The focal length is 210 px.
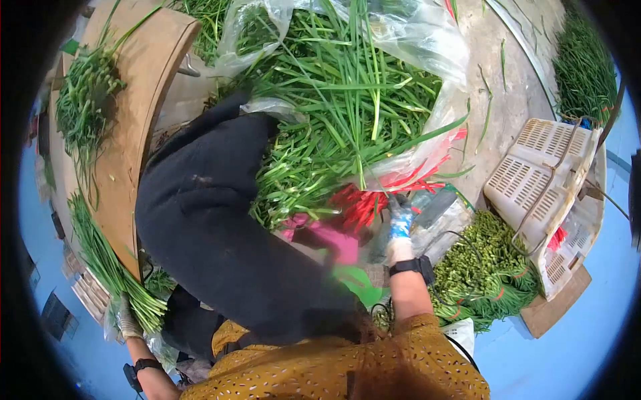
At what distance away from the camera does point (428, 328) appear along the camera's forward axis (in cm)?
21.9

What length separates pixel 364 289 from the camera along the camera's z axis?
1.453ft

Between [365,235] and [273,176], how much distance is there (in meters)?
0.402

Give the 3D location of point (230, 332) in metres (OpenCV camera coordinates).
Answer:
(-0.168, 0.216, 0.251)

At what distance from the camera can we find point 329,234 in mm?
616

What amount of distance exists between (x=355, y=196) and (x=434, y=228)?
0.323 meters

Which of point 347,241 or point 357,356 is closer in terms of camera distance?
point 357,356

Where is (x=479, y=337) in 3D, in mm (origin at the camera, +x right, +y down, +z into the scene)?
(760, 722, 683)

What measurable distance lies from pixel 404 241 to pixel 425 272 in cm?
8.6

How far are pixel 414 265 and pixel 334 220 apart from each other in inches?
11.65

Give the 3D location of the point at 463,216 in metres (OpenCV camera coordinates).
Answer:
(0.475, 0.060, 0.640)

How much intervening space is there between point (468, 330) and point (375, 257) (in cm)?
50.2

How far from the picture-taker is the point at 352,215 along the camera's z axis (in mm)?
642

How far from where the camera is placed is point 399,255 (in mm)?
422

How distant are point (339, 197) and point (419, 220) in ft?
0.947

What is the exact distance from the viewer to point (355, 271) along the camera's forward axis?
1.495ft

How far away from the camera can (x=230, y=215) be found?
21.7 cm

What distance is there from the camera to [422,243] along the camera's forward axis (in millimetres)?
703

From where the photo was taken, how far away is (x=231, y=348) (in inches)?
9.63

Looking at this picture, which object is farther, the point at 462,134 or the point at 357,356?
the point at 462,134
